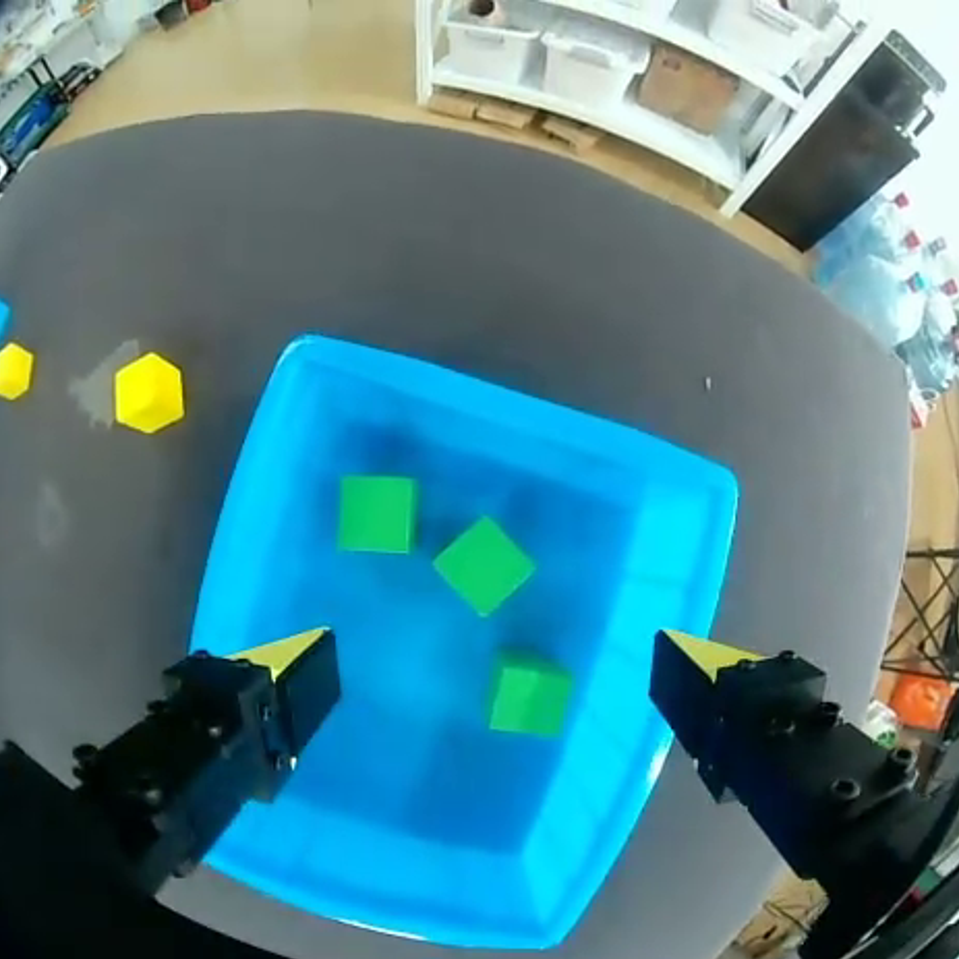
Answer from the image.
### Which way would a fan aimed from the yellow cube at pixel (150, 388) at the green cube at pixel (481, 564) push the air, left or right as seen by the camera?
right

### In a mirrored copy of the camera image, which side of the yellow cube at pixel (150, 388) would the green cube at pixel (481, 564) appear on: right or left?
left

